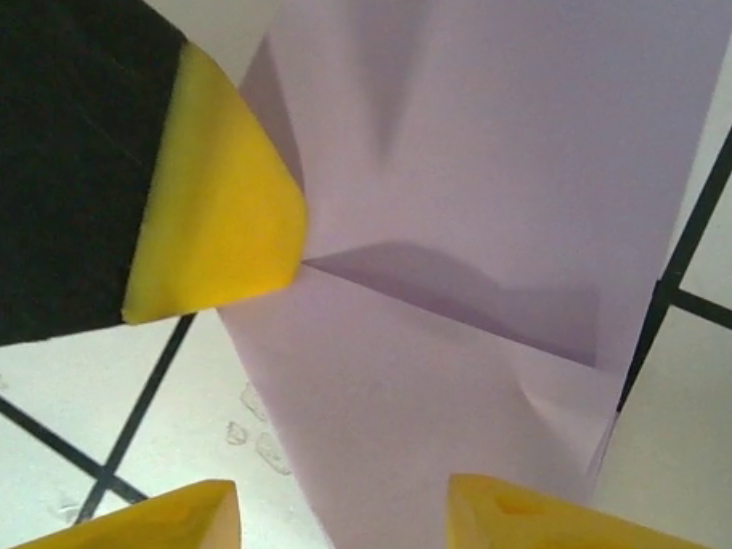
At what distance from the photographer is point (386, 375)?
0.149 metres

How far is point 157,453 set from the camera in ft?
0.514

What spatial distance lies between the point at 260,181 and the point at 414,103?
0.075 metres

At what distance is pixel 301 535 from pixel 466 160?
0.097 metres

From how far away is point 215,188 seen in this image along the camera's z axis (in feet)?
0.270

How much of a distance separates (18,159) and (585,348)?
11.8 centimetres

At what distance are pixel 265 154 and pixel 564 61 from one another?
92mm

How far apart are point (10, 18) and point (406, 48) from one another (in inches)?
4.58

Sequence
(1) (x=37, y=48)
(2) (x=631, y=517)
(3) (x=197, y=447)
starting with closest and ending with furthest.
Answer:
(1) (x=37, y=48) → (2) (x=631, y=517) → (3) (x=197, y=447)

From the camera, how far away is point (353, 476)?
0.146 meters

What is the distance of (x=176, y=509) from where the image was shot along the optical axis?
7.8 cm

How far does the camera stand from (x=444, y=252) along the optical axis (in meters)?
0.153

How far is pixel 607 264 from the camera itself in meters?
0.145

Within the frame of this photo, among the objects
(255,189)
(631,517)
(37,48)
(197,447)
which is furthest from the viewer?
(197,447)

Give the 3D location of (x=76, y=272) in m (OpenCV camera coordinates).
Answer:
(-0.033, 0.000, 0.069)

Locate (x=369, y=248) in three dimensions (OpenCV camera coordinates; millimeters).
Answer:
(1, -6, 156)

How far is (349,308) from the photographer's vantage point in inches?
6.08

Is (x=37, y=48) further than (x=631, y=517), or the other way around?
(x=631, y=517)

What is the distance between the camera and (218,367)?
15.8 centimetres

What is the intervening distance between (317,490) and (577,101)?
0.363ft

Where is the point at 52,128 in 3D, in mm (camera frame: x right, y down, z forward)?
(-34, -16, 67)

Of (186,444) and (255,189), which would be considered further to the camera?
(186,444)

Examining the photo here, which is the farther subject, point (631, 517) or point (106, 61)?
point (631, 517)
